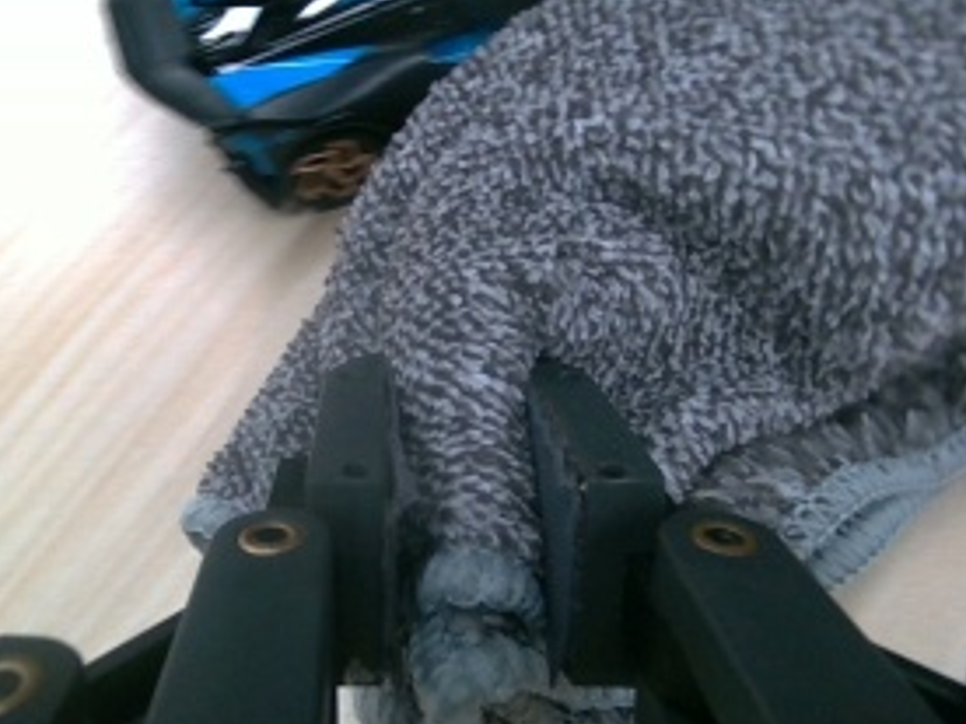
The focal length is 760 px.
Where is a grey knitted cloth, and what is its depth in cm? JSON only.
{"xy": [747, 190], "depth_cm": 10.1}
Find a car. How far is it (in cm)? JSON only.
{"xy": [292, 47], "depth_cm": 14.5}
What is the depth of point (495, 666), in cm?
7.6
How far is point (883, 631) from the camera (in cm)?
11.9
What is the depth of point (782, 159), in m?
0.100
